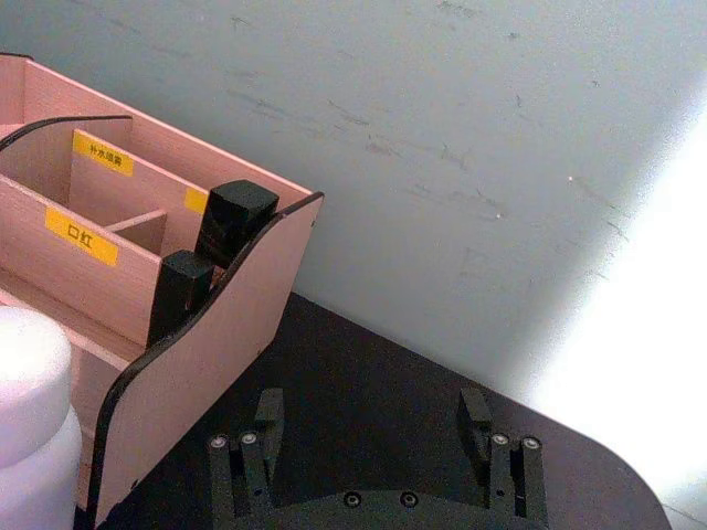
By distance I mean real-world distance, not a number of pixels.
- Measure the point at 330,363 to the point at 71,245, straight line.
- 21.3 cm
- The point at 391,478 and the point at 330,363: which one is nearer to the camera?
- The point at 391,478
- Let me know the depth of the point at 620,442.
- 42.4 cm
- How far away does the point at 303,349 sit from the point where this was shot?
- 37.5 cm
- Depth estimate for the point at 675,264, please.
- 35.4 cm
